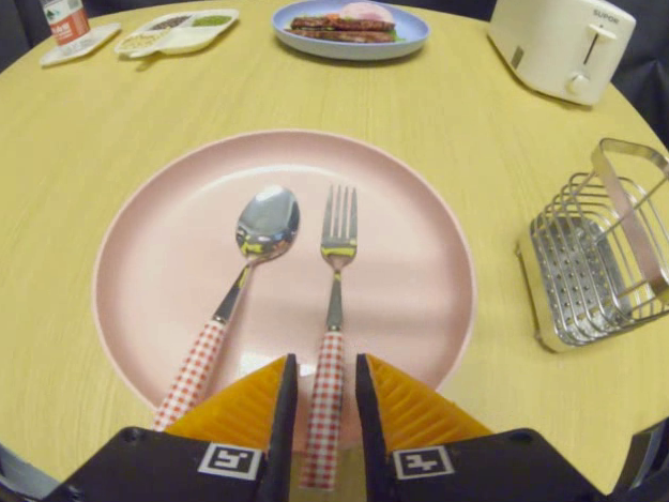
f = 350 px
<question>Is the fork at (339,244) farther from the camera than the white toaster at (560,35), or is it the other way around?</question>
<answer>It would be the white toaster.</answer>
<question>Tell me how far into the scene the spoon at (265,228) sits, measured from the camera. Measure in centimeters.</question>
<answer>Looks like 19.2 centimeters.</answer>
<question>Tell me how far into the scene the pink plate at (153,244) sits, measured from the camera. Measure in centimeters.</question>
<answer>Close to 18.6 centimeters.</answer>
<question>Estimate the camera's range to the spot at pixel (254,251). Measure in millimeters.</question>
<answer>Approximately 189 millimeters.</answer>
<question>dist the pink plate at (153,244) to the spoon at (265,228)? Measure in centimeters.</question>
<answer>About 7.0 centimeters.</answer>
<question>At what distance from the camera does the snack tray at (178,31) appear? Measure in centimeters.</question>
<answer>Estimated at 32.8 centimeters.</answer>
